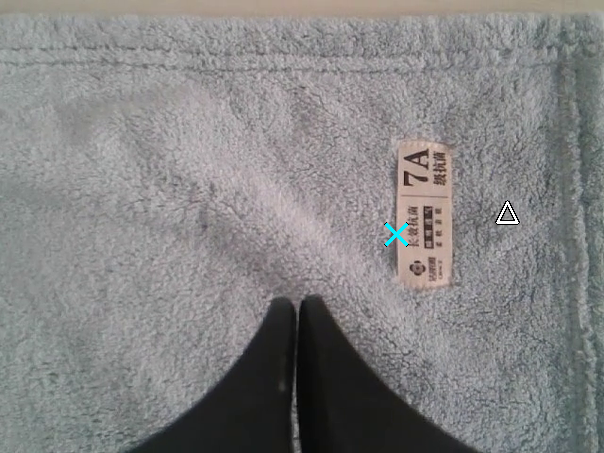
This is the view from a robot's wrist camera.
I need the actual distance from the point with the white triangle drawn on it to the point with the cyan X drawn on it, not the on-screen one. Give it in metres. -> 0.042
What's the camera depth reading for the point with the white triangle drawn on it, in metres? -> 0.177
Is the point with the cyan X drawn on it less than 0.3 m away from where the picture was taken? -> Yes
